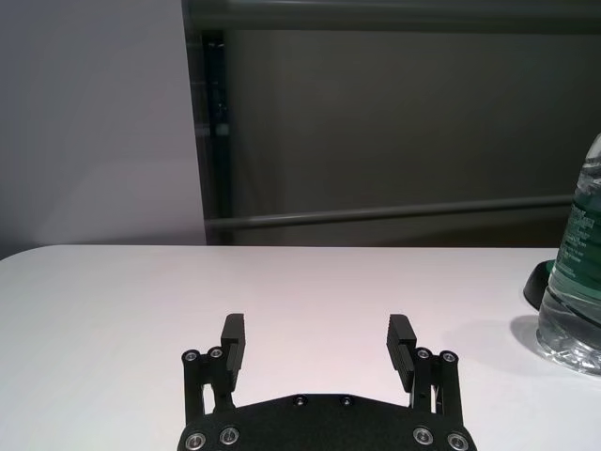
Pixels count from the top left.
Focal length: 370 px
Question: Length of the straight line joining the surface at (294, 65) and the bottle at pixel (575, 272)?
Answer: Roughly 0.697 m

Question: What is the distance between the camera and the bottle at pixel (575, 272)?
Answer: Roughly 0.253 m

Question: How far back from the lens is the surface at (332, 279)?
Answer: Roughly 0.414 m

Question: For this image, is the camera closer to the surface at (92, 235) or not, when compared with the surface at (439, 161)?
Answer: Yes

